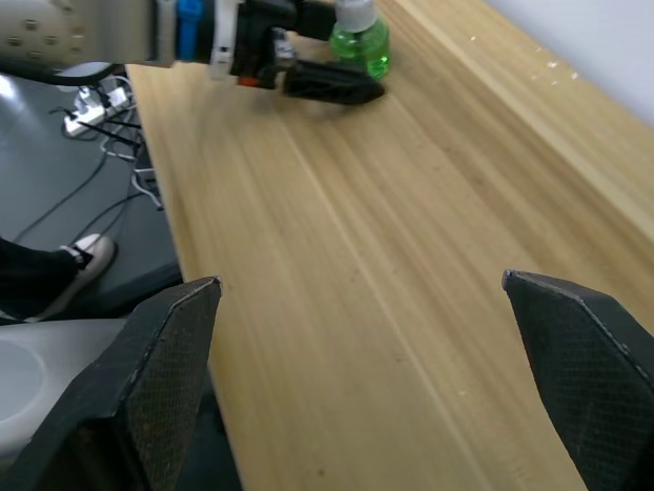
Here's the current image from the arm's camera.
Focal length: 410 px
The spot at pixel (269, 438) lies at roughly 20.5cm from the camera.
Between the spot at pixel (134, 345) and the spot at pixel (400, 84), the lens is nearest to the spot at pixel (134, 345).
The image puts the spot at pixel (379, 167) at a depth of 28.0cm.
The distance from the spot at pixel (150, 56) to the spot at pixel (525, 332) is 26.8cm.
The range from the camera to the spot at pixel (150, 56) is 25.9cm.
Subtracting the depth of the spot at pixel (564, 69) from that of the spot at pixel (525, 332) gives -19.3cm.
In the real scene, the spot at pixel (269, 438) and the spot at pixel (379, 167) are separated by 17.9cm, point to point.
